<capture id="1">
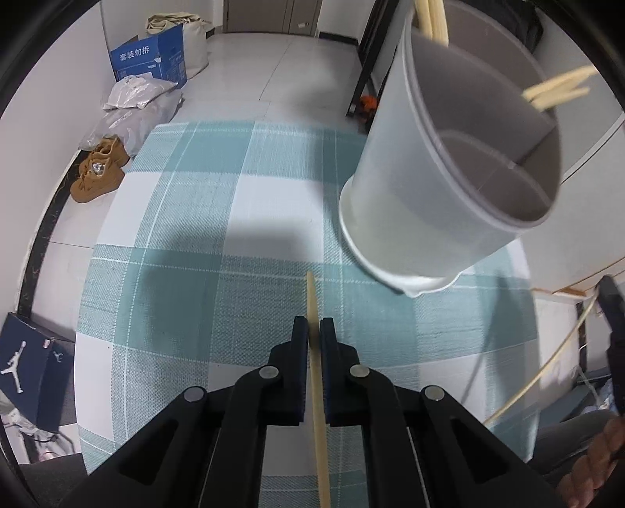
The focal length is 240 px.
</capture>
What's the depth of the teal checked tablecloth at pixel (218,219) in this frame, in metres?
0.168 m
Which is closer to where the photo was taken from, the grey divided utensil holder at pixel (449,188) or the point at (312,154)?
the grey divided utensil holder at pixel (449,188)
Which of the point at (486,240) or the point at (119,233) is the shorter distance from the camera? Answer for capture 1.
the point at (486,240)
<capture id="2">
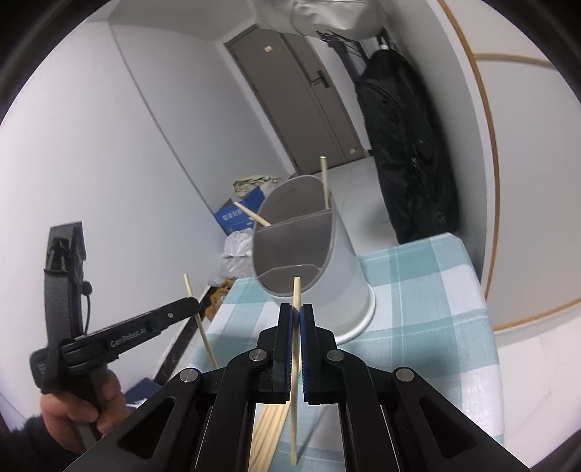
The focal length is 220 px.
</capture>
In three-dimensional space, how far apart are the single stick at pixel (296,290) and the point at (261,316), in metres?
0.261 m
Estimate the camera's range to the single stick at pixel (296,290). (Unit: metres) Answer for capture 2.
0.131 m
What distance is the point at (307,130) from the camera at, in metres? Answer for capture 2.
2.275 m
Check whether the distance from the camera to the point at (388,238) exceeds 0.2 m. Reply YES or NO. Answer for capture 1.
NO
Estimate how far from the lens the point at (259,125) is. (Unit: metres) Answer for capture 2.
2.234 m
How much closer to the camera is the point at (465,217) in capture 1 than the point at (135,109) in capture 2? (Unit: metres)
0.838 m
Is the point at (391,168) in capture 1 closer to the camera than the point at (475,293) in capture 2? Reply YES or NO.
YES
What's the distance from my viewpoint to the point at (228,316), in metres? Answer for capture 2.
0.403 m
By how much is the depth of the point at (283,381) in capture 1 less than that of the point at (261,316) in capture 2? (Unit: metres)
0.293 m
